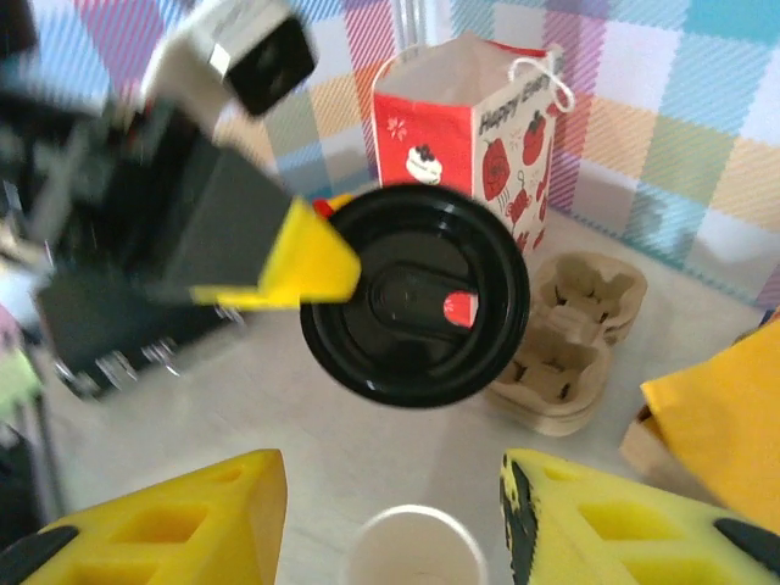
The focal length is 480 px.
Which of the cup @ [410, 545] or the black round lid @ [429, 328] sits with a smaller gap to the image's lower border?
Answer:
the cup
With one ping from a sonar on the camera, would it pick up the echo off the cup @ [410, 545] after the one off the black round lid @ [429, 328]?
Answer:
yes
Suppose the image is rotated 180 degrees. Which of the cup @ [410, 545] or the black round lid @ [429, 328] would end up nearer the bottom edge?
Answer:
the black round lid
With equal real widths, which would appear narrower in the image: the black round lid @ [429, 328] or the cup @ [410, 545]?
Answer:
the cup
